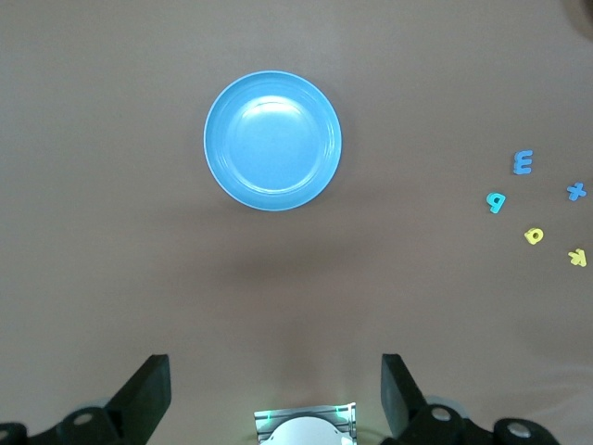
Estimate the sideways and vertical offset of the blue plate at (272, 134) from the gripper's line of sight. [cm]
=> 2.9 cm to the left, then 16.4 cm up
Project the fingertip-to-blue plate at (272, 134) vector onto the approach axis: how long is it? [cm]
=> 38.0 cm
